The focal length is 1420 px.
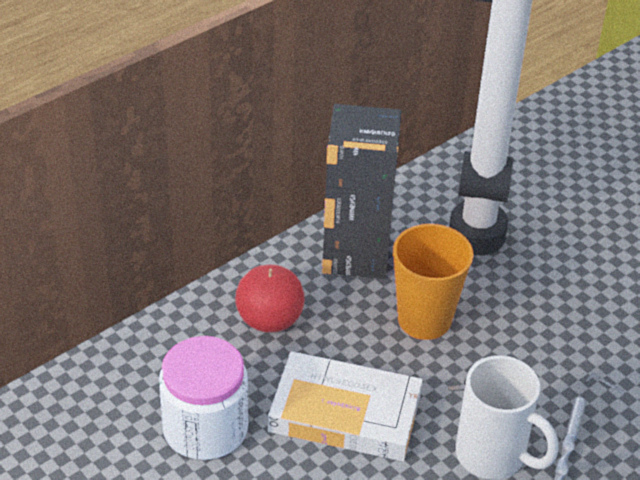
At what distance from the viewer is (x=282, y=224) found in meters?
2.156

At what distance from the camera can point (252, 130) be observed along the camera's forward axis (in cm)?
197.7

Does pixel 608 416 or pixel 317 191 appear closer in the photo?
pixel 608 416

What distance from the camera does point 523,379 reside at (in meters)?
1.421

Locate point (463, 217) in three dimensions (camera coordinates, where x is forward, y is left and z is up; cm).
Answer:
(166.6, -16.9, 2.6)

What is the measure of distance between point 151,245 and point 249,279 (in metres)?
0.460

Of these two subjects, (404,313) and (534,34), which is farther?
(534,34)

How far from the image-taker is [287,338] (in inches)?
61.81

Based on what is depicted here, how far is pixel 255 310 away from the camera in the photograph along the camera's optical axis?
153.1 cm

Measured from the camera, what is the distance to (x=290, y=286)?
153.8cm

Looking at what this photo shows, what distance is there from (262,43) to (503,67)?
482 mm

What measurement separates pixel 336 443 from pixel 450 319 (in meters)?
0.205

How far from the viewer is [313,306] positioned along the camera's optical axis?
1.606 meters

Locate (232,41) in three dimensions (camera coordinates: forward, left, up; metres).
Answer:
(1.843, 0.114, 0.258)

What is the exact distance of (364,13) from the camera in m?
1.993

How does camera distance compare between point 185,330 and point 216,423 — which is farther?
point 185,330

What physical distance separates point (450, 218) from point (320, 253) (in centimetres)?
15.9

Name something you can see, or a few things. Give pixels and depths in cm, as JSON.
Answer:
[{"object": "box", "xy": [360, 190], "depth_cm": 154.6}, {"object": "jar", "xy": [204, 397], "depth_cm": 137.9}]
